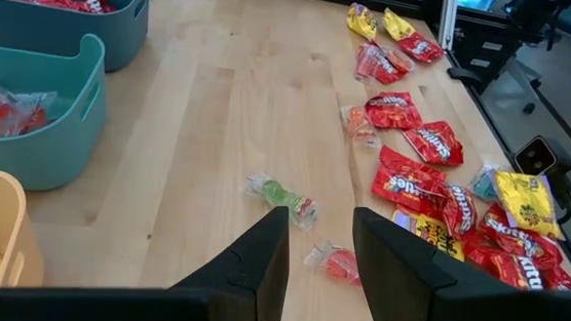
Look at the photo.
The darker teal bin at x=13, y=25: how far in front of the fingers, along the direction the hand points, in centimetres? Around 26.5 centimetres to go.
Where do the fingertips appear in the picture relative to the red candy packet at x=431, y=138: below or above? In the picture, the fingertips are below the red candy packet at x=431, y=138.
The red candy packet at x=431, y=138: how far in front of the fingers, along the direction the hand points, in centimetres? Around 30.6 centimetres to go.
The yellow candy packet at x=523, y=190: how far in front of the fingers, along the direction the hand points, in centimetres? Around 24.3 centimetres to go.
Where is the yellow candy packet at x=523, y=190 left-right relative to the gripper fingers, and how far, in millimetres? From here, 244 millimetres right.
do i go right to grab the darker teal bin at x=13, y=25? no
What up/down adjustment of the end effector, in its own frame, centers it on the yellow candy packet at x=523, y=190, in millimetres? The gripper should go 100 millimetres down.
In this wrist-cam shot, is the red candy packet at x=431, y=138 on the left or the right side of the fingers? Right!
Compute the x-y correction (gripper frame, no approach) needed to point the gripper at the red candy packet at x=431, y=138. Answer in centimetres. Go 15.9 centimetres right and 5.8 centimetres down.
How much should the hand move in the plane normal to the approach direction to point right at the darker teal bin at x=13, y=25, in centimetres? Move 29.8 centimetres left and 7.3 centimetres up.
